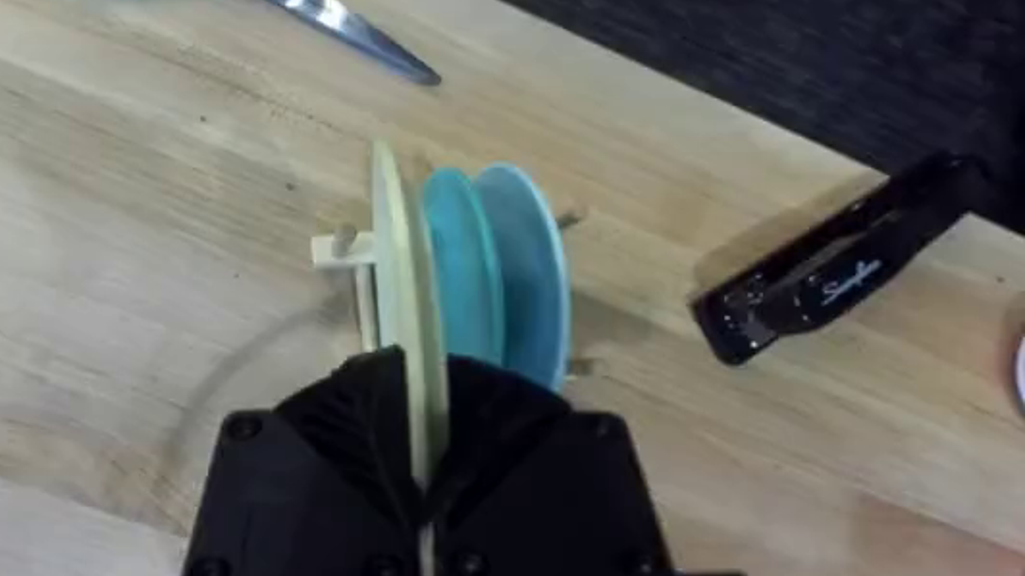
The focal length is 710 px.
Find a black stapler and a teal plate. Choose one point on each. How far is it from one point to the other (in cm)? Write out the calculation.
Black stapler: pixel (833, 284), depth ≈ 32.9 cm
Teal plate: pixel (465, 272), depth ≈ 26.6 cm
Gap in the image plane ≈ 17.6 cm
Depth gap = 32.9 - 26.6 = 6.3 cm
Straight-line distance = √(gap in the image plane² + depth gap²) = √(17.6² + 6.3²) = 18.7 cm
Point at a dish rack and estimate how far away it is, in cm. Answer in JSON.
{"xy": [341, 249], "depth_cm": 33.6}
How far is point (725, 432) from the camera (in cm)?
38.4
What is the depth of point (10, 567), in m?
0.322
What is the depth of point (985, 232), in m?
0.419
